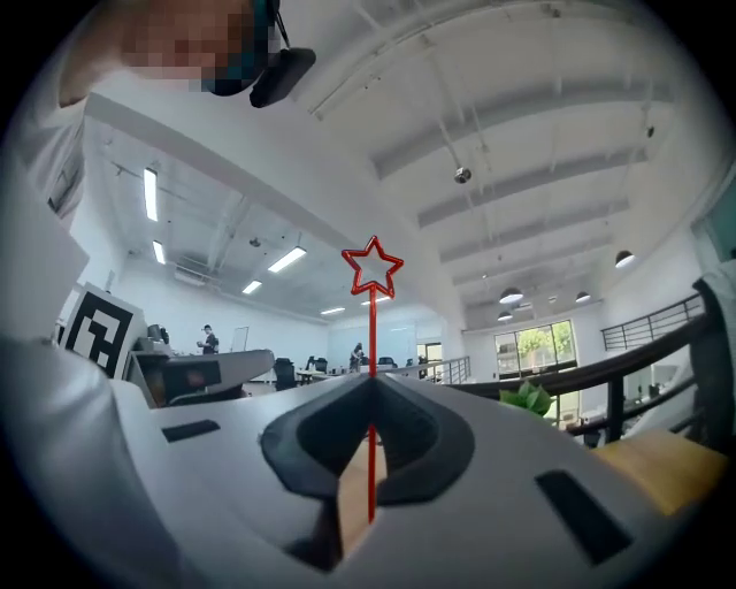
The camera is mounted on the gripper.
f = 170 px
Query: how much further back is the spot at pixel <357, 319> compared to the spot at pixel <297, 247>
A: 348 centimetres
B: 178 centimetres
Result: A
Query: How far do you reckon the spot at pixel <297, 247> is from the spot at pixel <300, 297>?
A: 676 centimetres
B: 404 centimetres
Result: B
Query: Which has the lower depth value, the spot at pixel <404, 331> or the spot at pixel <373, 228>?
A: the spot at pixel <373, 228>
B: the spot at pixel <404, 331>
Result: A
